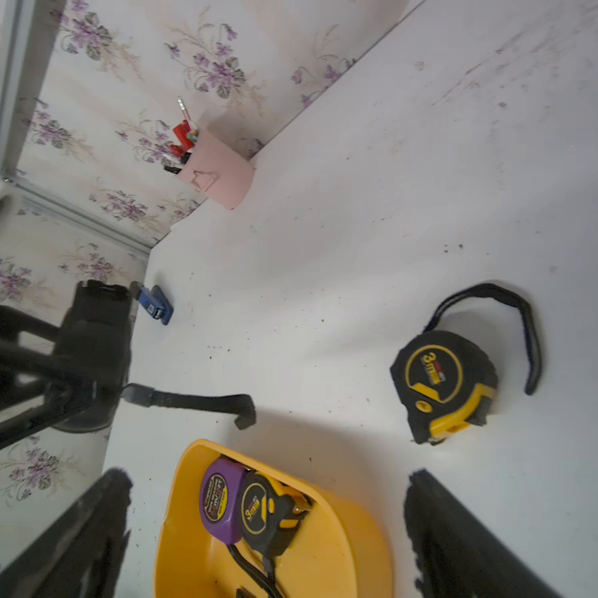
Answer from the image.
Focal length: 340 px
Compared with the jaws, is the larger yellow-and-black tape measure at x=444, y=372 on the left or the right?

right

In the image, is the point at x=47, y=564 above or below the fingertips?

below

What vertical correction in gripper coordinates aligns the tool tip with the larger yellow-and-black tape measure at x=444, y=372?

down by 0.055 meters

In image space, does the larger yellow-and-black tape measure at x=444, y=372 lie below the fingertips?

no

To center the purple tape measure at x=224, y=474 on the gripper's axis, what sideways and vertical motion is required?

left by 0.040 meters / down by 0.232 meters

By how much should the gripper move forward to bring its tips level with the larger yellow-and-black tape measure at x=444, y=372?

approx. 0.119 meters

